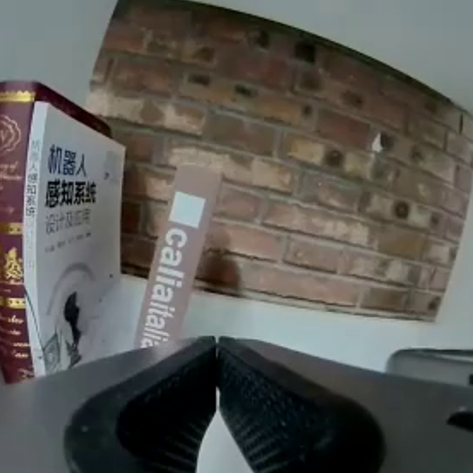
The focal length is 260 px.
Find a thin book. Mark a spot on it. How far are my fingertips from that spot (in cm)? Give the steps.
Where the fingertips would meet: at (228, 327), depth: about 11.0 cm
Thin book: at (172, 268), depth: about 17.0 cm
Ahead = object depth - fingertip depth = 17.0 - 11.0 = 6.0 cm
Right of the fingertips: about -3.4 cm
Down from the fingertips: about -1.3 cm
Distance = sqrt(ahead^2 + right^2 + down^2) = sqrt(6.0^2 + (-3.4)^2 + (-1.3)^2) = 7.0 cm
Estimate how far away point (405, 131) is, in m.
0.430
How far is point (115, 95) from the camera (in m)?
0.407
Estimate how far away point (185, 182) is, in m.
0.166
